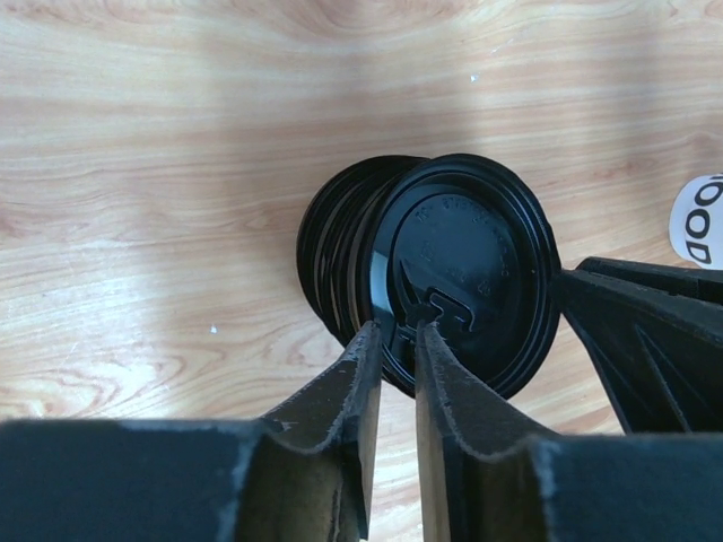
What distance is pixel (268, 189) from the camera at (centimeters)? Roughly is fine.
23 centimeters.
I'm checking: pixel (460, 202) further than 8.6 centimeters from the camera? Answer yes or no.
Yes.
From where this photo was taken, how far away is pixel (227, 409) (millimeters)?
249 millimeters.
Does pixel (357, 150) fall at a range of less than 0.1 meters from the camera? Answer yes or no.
No.
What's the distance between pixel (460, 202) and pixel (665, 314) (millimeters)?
76 millimeters.
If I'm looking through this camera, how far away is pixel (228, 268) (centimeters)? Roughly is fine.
23 centimeters.
